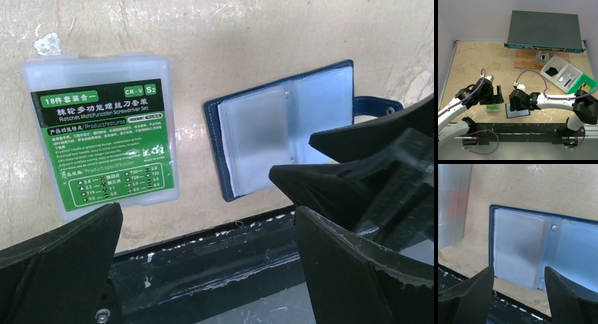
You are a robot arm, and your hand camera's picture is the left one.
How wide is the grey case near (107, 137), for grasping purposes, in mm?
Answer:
Roughly 82 millimetres.
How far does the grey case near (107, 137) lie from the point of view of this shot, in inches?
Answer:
About 7 inches.
